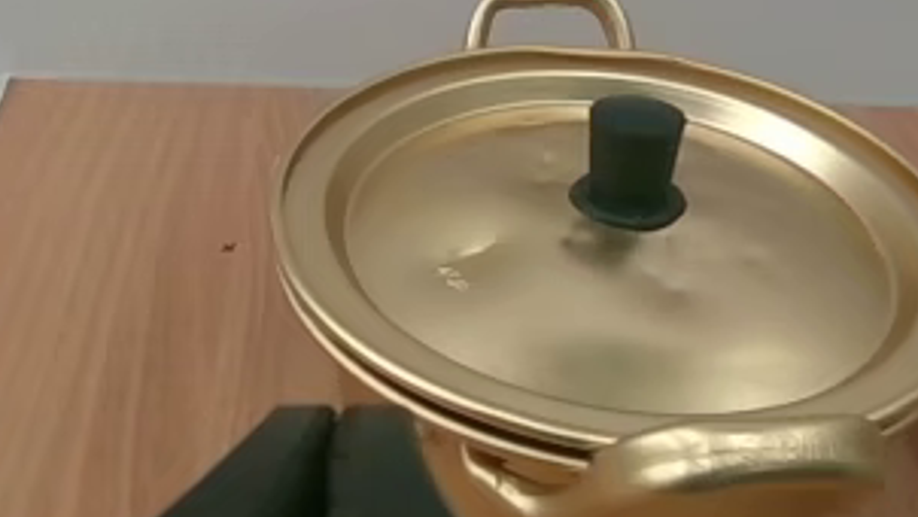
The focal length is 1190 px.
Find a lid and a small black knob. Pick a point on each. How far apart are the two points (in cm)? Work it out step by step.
Lid: pixel (579, 244), depth ≈ 26.9 cm
Small black knob: pixel (624, 190), depth ≈ 27.6 cm
Gap across the image ≈ 1.7 cm
Depth gap = 27.6 - 26.9 = 0.7 cm
Distance = sqrt(gap across the image^2 + depth gap^2) = sqrt(1.7^2 + 0.7^2) = 1.8 cm
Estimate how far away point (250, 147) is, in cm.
44.6
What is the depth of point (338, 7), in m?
0.472
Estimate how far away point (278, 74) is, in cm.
48.6
